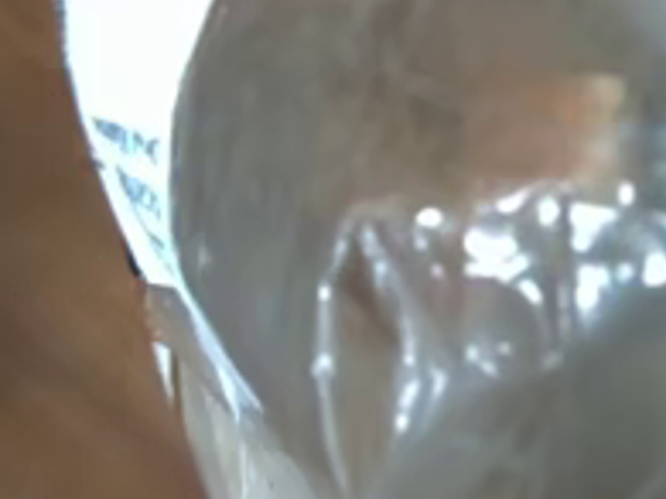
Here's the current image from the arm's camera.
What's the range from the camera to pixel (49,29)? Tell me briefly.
Depth: 21.3 centimeters.
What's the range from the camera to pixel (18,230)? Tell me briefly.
Depth: 22.6 centimeters.
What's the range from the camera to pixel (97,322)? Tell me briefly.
Depth: 20.8 centimeters.
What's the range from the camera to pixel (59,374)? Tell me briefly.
Depth: 21.8 centimeters.
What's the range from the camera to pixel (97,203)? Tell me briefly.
Depth: 20.5 centimeters.
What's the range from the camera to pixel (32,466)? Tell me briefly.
Depth: 22.8 centimeters.
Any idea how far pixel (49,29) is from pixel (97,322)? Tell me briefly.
Just about 5.4 centimeters.
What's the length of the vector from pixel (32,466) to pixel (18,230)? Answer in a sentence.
That's roughly 4.5 centimeters.
